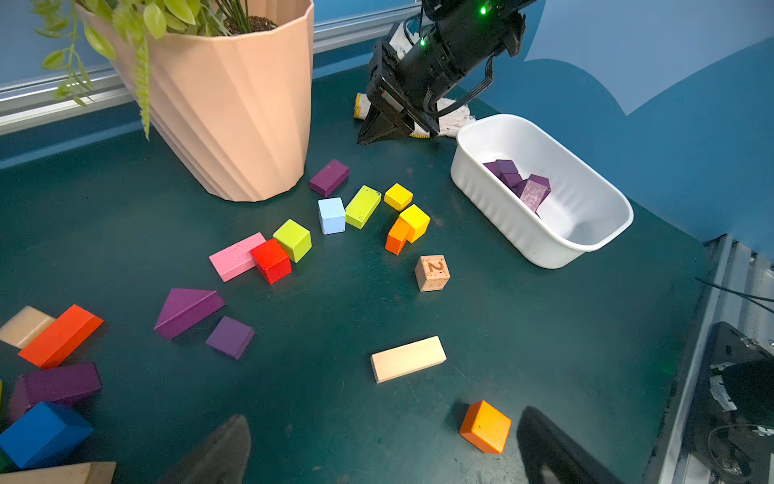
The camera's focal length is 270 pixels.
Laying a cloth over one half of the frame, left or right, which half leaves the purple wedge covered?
left
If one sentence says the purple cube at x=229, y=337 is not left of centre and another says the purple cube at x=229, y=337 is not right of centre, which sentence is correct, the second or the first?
the second
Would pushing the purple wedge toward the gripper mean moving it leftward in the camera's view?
no
